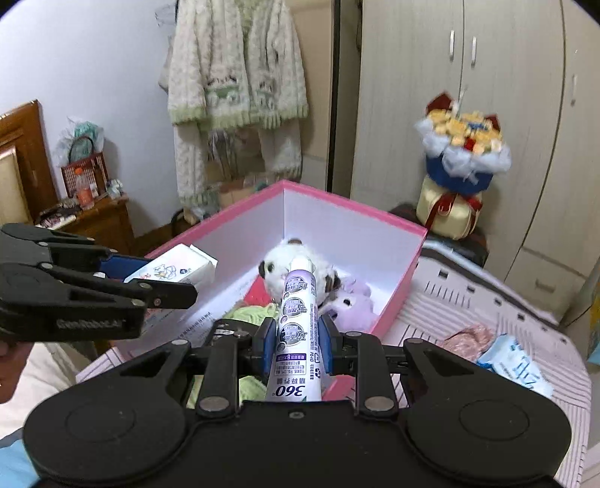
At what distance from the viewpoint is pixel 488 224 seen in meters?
0.811

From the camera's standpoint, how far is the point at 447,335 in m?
0.310

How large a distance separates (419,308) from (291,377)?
0.294m

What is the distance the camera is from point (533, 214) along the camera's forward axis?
0.682 meters

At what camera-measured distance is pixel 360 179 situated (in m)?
1.038

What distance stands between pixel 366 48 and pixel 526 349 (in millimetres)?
979

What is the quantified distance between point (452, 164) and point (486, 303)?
0.369 m

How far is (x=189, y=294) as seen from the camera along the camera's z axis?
0.183 meters

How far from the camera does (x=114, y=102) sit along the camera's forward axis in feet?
3.301

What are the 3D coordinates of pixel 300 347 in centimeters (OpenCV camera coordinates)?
(0.2, 3.9, 12.1)

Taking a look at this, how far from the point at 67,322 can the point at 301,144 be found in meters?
1.292

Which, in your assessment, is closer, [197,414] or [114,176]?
[197,414]

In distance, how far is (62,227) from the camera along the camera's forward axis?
0.793 m

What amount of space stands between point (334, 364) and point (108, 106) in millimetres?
1522

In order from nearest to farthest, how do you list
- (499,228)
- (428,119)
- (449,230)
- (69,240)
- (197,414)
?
(197,414)
(69,240)
(428,119)
(449,230)
(499,228)

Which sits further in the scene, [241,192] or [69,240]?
[241,192]

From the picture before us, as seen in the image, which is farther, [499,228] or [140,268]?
[499,228]

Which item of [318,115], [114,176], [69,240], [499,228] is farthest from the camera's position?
[114,176]

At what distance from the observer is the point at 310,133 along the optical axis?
118.1 centimetres

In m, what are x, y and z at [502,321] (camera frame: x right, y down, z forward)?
(0.308, 0.093, 0.325)

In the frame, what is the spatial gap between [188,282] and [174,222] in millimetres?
1583

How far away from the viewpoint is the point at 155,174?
4.539 feet

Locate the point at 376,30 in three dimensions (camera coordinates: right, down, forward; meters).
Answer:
(0.274, -0.778, 0.681)
